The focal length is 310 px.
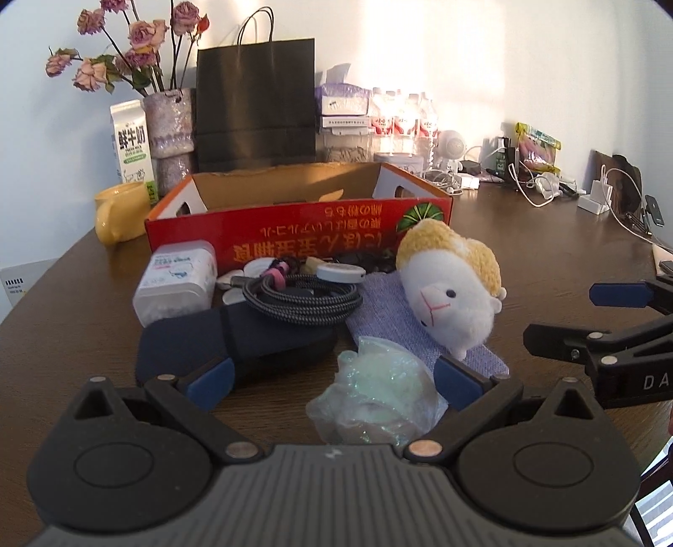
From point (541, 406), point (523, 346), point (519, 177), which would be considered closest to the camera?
point (541, 406)

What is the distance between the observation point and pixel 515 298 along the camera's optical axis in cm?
28.0

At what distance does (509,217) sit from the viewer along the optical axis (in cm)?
49.9

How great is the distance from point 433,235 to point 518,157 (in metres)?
0.768

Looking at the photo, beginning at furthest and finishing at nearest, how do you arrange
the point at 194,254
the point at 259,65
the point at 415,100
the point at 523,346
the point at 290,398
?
the point at 415,100, the point at 259,65, the point at 194,254, the point at 523,346, the point at 290,398

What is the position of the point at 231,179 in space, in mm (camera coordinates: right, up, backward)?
(-164, 161, -465)

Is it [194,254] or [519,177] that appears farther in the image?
[519,177]

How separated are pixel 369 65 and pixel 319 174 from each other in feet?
1.284

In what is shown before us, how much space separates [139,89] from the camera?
47.1 cm

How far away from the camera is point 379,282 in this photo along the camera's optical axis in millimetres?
269

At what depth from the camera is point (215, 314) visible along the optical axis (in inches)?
8.19

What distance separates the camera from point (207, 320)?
202mm

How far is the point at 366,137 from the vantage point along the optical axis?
618 mm

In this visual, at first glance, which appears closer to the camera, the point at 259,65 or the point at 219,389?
the point at 219,389

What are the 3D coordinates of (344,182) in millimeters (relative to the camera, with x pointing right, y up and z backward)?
(17, 165, -512)

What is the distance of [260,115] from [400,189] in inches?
13.61

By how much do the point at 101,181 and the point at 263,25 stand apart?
1.893 ft

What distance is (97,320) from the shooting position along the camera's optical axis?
241 millimetres

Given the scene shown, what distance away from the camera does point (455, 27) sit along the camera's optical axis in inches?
23.16

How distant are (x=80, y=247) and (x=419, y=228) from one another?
1.671 ft

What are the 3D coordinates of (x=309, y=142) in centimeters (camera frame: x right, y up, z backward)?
(-5.2, 28.6, -60.7)

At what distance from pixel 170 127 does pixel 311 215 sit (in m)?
0.468

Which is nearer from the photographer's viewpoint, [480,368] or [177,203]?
[480,368]
